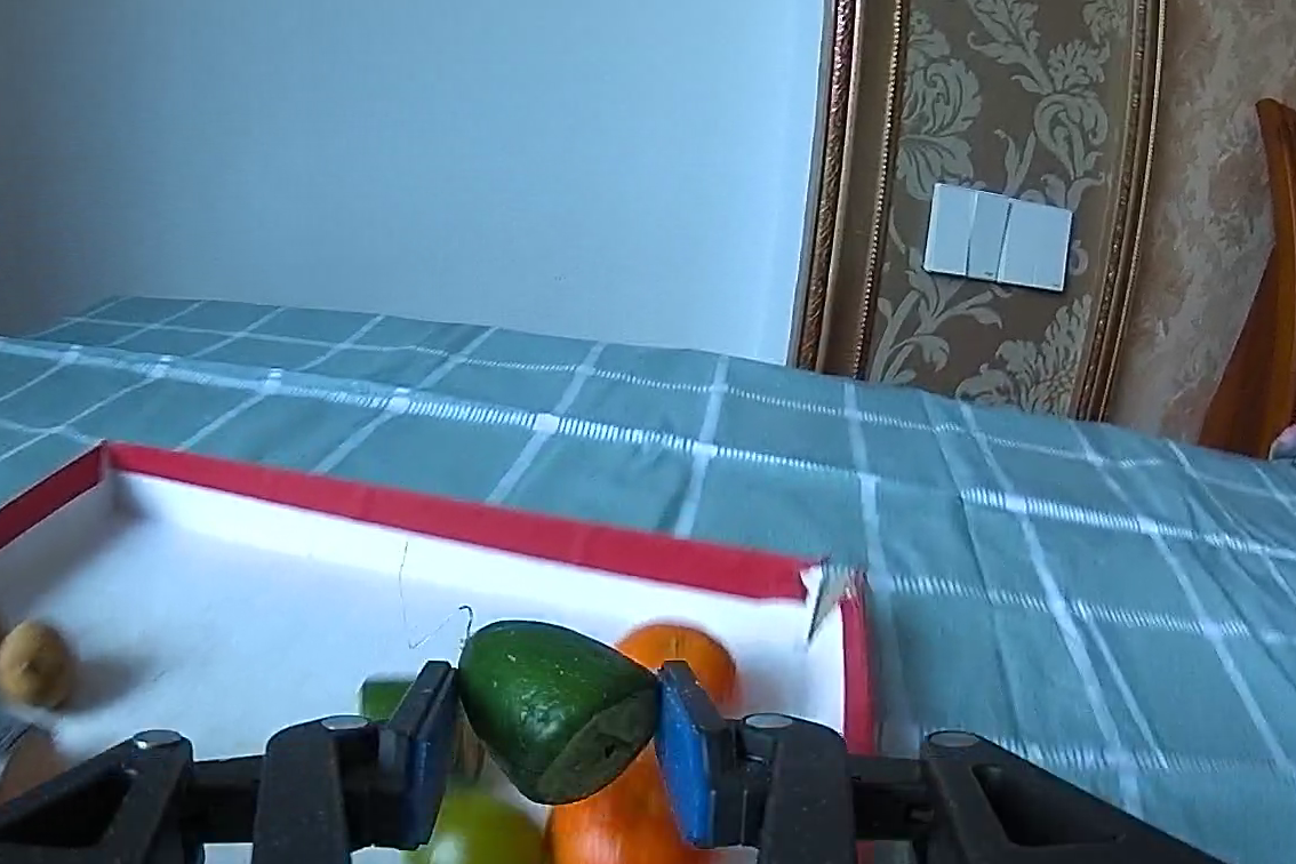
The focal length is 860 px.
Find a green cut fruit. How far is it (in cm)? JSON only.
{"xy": [560, 709], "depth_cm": 12.1}
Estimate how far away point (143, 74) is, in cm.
75.7
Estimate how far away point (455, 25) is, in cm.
75.0
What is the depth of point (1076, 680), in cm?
29.1
